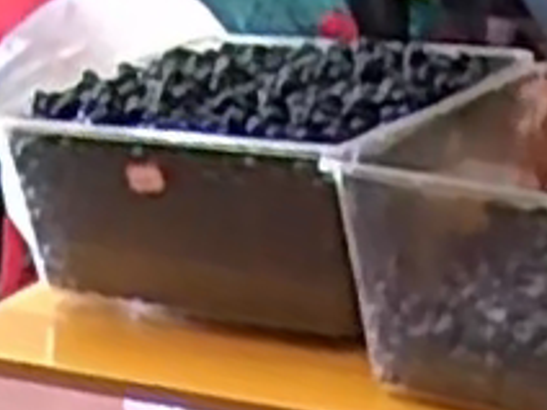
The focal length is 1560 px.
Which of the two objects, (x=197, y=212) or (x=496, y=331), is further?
(x=197, y=212)

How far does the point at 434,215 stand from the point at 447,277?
3.6cm

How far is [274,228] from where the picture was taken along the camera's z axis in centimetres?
101.5

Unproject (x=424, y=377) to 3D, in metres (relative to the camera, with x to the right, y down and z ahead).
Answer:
(0.089, 0.102, 0.914)

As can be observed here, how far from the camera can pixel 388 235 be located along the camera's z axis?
89.1 cm

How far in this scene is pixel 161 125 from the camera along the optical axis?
99.9 cm

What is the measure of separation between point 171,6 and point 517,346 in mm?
999

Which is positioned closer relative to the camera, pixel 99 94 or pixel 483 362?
pixel 483 362

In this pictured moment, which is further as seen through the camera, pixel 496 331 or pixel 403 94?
pixel 403 94

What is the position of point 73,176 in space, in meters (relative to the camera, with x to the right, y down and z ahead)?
(-0.135, -0.019, 1.054)

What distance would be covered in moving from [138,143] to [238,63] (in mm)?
160

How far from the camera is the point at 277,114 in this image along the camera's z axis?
1011 mm

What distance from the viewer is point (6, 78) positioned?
1717mm

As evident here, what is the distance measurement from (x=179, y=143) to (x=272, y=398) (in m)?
0.173

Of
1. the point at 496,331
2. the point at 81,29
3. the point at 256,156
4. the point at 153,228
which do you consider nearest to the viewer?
the point at 496,331

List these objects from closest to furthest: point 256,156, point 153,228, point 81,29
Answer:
point 256,156 < point 153,228 < point 81,29

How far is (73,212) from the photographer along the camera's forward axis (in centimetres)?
107.5

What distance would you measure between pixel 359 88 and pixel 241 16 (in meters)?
0.893

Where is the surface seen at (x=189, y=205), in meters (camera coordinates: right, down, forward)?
(-0.055, 0.000, 1.031)

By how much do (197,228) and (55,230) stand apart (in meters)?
0.113

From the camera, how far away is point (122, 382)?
3.277 feet

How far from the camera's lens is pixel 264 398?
95.5 centimetres

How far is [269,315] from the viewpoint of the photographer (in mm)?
1074
